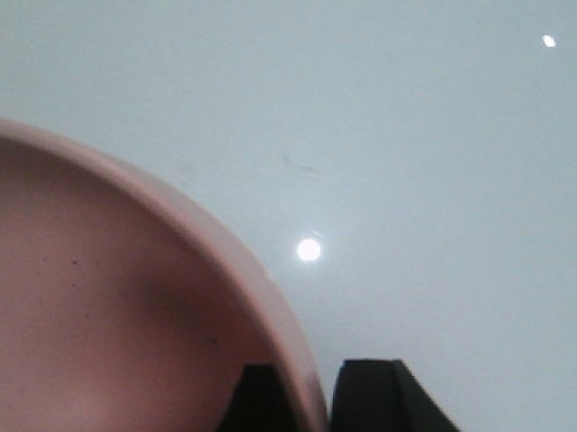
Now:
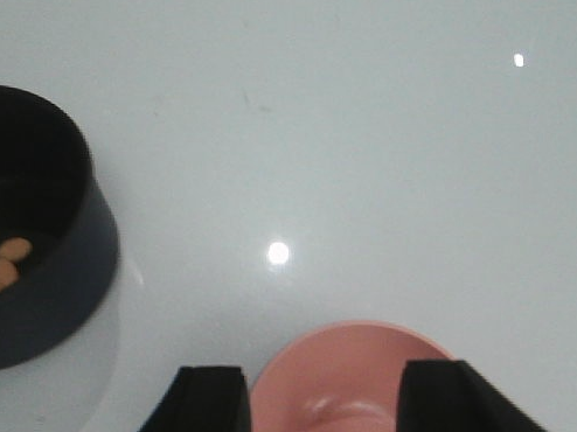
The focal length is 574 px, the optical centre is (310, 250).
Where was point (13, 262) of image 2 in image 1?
hidden
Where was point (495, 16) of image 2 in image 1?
out of view
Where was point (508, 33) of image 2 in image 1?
out of view
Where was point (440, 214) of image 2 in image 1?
[542, 296]
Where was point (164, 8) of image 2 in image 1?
[196, 58]
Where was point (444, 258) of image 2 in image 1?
[553, 356]
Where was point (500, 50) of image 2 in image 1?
out of view
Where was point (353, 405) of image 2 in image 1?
out of view
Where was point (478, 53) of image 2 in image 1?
[563, 86]
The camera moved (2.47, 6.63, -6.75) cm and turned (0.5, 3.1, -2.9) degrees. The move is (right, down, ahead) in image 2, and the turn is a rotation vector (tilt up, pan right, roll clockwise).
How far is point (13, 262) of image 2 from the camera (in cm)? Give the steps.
In image 1: hidden, so can't triangulate
Estimated depth ≈ 39.9 cm
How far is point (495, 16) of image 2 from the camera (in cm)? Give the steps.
In image 1: out of view, so can't triangulate
Estimated depth ≈ 55.8 cm
